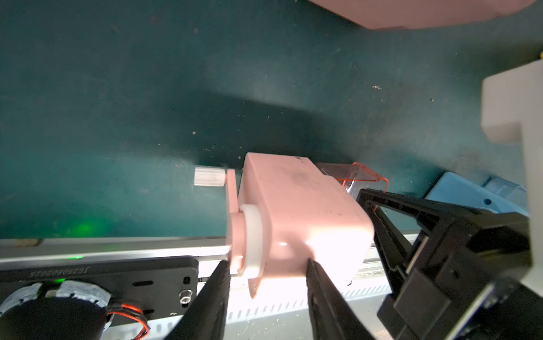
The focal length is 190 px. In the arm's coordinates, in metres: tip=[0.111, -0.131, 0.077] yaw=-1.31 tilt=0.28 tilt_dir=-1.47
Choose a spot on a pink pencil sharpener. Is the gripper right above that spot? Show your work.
Pink pencil sharpener: at (299, 217)
Where the gripper would land: (270, 274)
Gap right in the picture ≈ 0.016 m
Gap up in the picture ≈ 0.027 m
Picture right, in the arm's axes = (cos(yaw), sin(yaw)) = (cos(-1.31), sin(-1.31)) = (0.258, -0.966)
Picture up, in the arm's axes = (-sin(yaw), cos(yaw)) = (0.966, 0.258)
Move = gap right × picture right + gap up × picture up = 0.016 × (0.258, -0.966) + 0.027 × (0.966, 0.258) = (0.030, -0.008) m
Goal = tip + move = (0.111, -0.131) + (0.030, -0.008) = (0.141, -0.139) m
Length of the move = √(0.030² + (-0.008)²) = 0.031 m
Lined up (within 0.02 m)? 0.031 ≥ 0.02, so no
